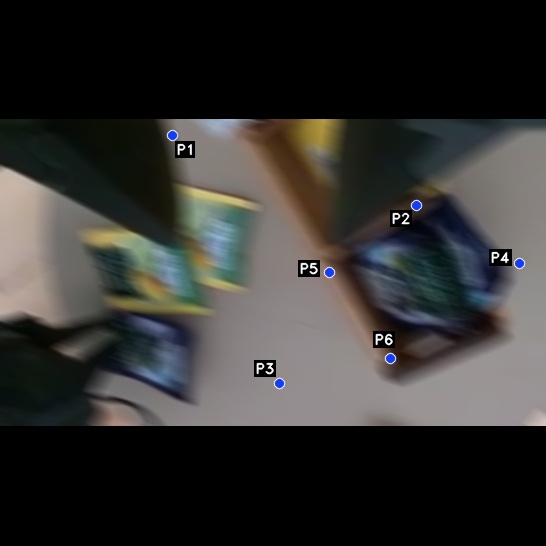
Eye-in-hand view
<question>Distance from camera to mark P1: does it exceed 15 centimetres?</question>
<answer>Yep.</answer>
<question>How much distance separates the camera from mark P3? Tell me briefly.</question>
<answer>Depth: 37.1 centimetres.</answer>
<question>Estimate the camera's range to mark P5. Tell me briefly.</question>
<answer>Roughly 28.3 centimetres from the viewpoint.</answer>
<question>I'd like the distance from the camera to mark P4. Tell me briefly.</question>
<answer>Approximately 30.4 centimetres.</answer>
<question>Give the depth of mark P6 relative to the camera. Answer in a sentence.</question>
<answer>It's about 28.9 centimetres away.</answer>
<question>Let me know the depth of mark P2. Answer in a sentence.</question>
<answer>Its depth is about 25.4 centimetres.</answer>
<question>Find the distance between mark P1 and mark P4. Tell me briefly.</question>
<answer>Straight line: 23.4 centimetres.</answer>
